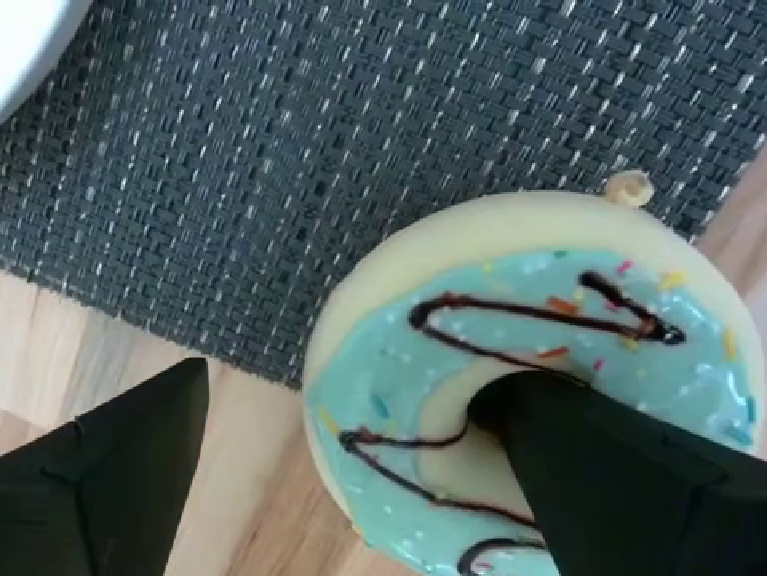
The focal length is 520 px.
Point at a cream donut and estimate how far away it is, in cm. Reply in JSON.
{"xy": [544, 280], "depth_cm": 7.8}
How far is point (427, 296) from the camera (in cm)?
8.3
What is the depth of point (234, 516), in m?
0.139
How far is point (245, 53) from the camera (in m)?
0.103
